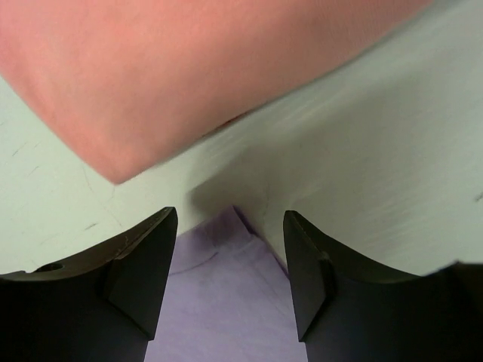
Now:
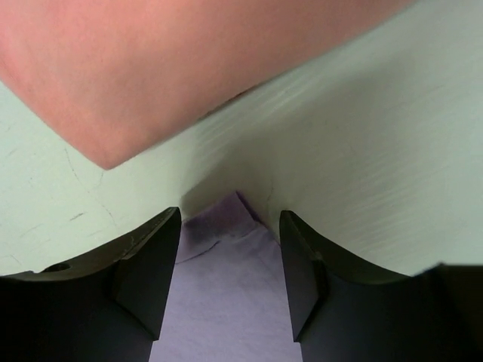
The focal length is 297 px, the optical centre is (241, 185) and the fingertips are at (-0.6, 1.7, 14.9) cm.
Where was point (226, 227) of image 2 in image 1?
[224, 239]
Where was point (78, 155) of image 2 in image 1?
[93, 172]
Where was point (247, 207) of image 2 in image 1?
[243, 220]
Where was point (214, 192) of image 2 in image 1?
[213, 206]
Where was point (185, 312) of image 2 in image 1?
[187, 320]
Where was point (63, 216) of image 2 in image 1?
[78, 226]
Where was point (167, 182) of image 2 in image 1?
[171, 197]
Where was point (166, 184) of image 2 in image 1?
[170, 198]
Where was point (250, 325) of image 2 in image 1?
[250, 335]
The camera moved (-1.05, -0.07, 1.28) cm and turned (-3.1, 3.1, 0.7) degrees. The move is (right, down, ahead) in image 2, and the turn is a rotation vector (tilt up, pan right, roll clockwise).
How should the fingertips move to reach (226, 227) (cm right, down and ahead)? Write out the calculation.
Same point in image 1: (224, 239)
Lens distortion: small
Without the rotation = (224, 239) rotated by (3.1, -3.1, -0.7) degrees = (209, 223)
Shift in x = 209 - 226 = -17 px
Pixels from centre = 209 - 241 = -32 px
Depth = (focal length * move right - pixels from centre * move ahead) / shift = (297 * (-1.05) - (-32) * 1.28) / (-17) = (-311.85 - (-40.96)) / (-17) = -270.89 / (-17) = 15.9 cm
Right of the camera = (x - centre x) * depth / focal length = (226 - 241) * 15.9 / 297 = -0.8 cm
Down from the camera = (y - centre y) * depth / focal length = (227 - 185) * 15.9 / 297 = 2.2 cm
Offset = (right, down, depth) - fingertips = (-0.8, 2.2, 15.9) - (-0.6, 1.7, 14.9) = (-0.2, 0.5, 1.0) cm
Between the fingers? maybe
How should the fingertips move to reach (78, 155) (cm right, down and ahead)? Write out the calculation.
Same point in image 1: (93, 172)
Lens distortion: small
Without the rotation = (93, 172) rotated by (3.1, -3.1, -0.7) degrees = (71, 157)
Shift in x = 71 - 78 = -7 px, too small to triangulate
Estimated depth: about 15.6 cm
Right of the camera = (x - centre x) * depth / focal length = (78 - 241) * 15.6 / 297 = -8.6 cm
Down from the camera = (y - centre y) * depth / focal length = (155 - 185) * 15.6 / 297 = -1.6 cm
Offset = (right, down, depth) - fingertips = (-8.6, -1.6, 15.6) - (-0.6, 1.7, 14.9) = (-8.0, -3.3, 0.7) cm
Between the fingers? no
